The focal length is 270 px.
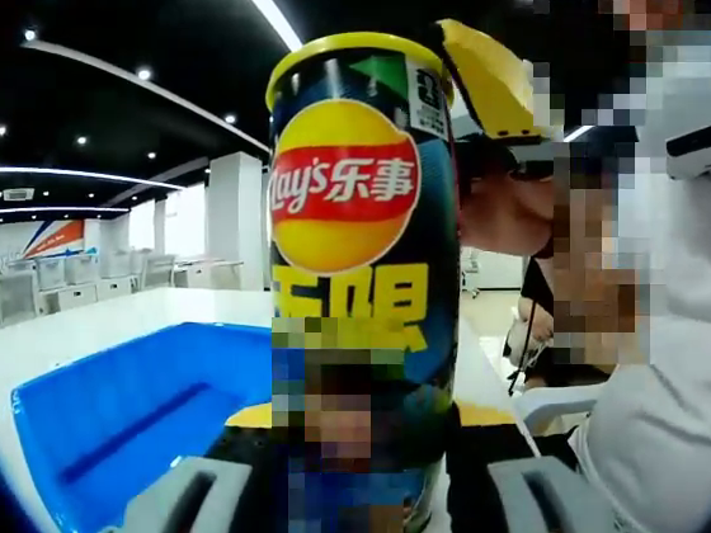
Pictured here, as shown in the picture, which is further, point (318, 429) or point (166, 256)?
point (166, 256)

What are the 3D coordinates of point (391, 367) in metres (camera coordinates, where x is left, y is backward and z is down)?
(-0.009, -0.062, 0.025)

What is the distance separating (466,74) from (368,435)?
10.2 cm

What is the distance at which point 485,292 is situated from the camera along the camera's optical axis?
12.577ft

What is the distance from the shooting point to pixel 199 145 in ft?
11.73

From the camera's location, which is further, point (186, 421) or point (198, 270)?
point (198, 270)

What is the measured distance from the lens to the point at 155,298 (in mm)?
739

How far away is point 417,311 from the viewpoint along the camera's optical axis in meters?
0.06

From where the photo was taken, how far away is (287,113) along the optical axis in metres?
0.06

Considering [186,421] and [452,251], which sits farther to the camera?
[186,421]

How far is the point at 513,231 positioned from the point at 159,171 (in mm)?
5949

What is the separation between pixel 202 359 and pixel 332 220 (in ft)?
0.86

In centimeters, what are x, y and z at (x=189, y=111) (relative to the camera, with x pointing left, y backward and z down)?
(220.0, -257.2, -205.1)

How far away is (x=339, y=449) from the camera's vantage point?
0.195 feet

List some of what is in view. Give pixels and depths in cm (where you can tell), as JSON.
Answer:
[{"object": "blue plastic box", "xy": [132, 411]}, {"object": "tall dark cardboard chip container", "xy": [358, 297], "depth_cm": 6.0}]

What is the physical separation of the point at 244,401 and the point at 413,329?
9.06 inches

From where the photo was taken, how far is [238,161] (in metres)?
3.83

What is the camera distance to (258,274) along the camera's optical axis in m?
4.26
